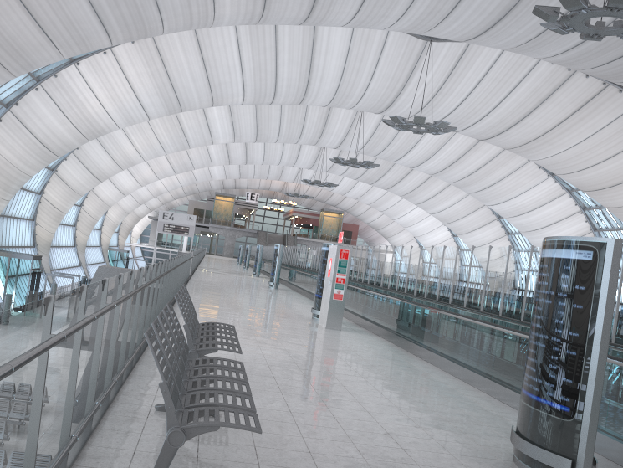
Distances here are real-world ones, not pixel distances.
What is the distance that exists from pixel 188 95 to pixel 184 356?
41.1 m

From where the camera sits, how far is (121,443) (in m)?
4.99

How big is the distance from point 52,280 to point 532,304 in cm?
4475

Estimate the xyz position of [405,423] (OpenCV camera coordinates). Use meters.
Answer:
(0.91, 1.81, 7.10)

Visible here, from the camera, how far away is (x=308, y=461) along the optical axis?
5.23 metres

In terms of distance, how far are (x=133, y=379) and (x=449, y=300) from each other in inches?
418

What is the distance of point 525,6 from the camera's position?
94.1 ft

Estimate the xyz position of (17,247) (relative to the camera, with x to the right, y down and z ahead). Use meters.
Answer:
(-22.68, 1.03, 56.65)

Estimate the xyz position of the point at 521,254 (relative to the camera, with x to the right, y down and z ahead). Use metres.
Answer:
(3.75, 0.36, 13.36)

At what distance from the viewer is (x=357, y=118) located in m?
61.4

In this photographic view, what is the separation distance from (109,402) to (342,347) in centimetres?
718

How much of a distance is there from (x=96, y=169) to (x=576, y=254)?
6022 centimetres

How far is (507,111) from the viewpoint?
46.0m

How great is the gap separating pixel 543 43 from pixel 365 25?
7.60 m

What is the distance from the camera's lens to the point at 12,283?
160 ft

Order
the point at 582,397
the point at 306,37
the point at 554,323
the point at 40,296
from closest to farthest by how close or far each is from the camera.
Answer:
the point at 582,397 < the point at 554,323 < the point at 306,37 < the point at 40,296

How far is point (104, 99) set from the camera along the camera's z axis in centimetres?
4289

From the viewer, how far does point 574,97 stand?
143ft

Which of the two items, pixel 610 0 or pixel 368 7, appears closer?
pixel 610 0

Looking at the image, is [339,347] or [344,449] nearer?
[344,449]

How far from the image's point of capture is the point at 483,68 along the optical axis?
42831 millimetres

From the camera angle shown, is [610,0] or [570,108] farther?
[570,108]

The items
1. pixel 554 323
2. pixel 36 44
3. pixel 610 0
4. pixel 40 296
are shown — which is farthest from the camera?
pixel 40 296
